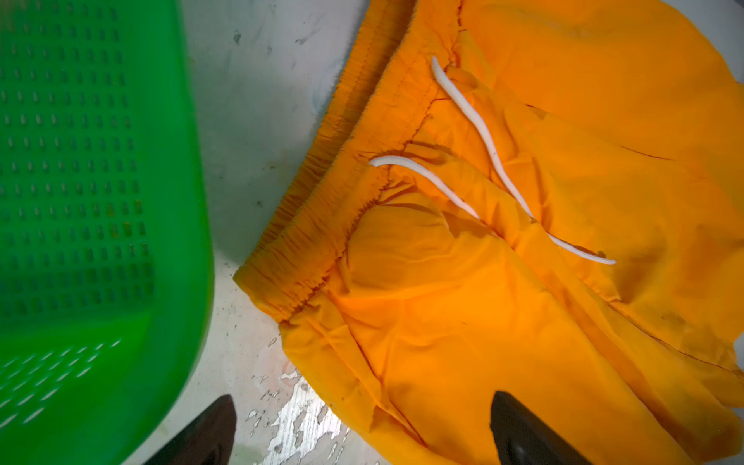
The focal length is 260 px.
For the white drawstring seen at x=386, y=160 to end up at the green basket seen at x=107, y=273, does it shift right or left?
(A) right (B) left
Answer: (B)
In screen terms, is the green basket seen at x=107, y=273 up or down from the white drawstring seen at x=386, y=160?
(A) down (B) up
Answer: (A)
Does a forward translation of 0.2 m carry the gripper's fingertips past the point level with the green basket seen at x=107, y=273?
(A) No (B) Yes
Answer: (B)
